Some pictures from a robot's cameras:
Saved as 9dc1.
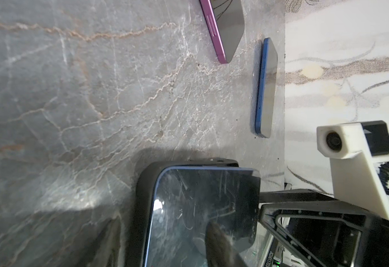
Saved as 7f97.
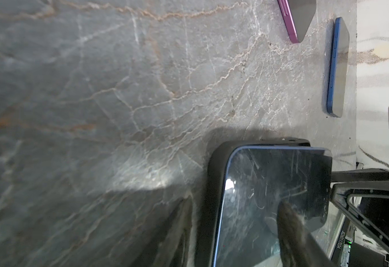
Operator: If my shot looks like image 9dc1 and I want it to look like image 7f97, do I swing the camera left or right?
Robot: left
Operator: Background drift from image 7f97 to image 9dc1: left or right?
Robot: left
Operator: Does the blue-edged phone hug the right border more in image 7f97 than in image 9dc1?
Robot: yes
